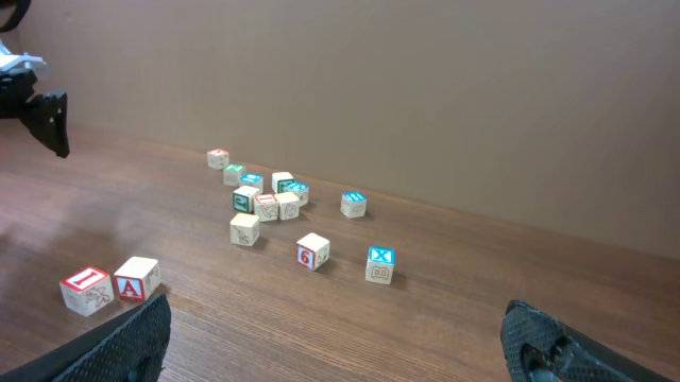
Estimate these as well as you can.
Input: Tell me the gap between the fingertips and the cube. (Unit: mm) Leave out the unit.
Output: 310
